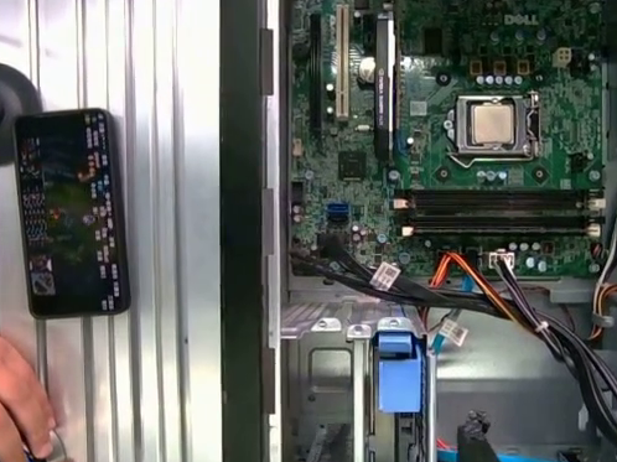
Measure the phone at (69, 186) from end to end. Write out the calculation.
Actual size ~ 16.4 cm
Endpoints: (63, 112), (81, 315)
Size in the image = sqrt((81 - 63)**2 + (315 - 112)**2) = 204 px
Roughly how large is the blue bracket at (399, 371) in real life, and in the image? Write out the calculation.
Actual size ~ 4.0 cm
Endpoints: (398, 333), (402, 412)
Size in the image = sqrt((402 - 398)**2 + (412 - 333)**2) = 79 px
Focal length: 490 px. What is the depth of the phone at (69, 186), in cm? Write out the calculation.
Distance = focal length * actual size / size in the image = 490 * 16.4 / 204 = 39.4 cm
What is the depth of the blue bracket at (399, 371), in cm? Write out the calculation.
Distance = focal length * actual size / size in the image = 490 * 4.0 / 79 = 24.8 cm
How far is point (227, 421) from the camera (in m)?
0.229
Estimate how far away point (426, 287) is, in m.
0.318
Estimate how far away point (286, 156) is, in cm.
38.4
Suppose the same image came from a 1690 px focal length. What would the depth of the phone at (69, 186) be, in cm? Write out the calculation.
Distance = focal length * actual size / size in the image = 1690 * 16.4 / 204 = 135.9 cm
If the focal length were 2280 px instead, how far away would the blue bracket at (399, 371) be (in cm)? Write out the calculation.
Distance = focal length * actual size / size in the image = 2280 * 4.0 / 79 = 115.4 cm
